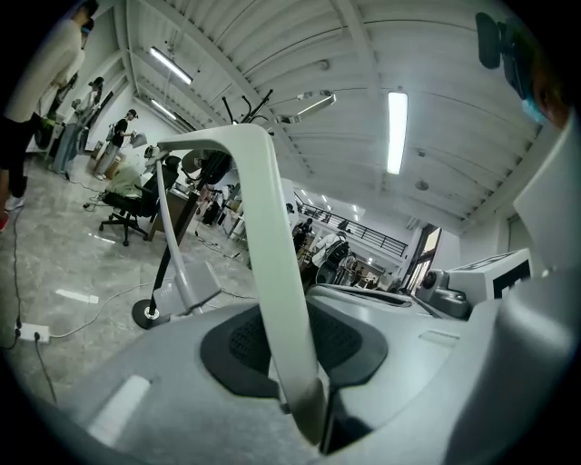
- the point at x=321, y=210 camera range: 450.4 cm
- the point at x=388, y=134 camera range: 114.8 cm
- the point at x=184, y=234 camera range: 236.2 cm
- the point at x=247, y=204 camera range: 9.6 cm
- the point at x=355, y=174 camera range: 272.7 cm
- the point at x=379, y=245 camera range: 475.6 cm
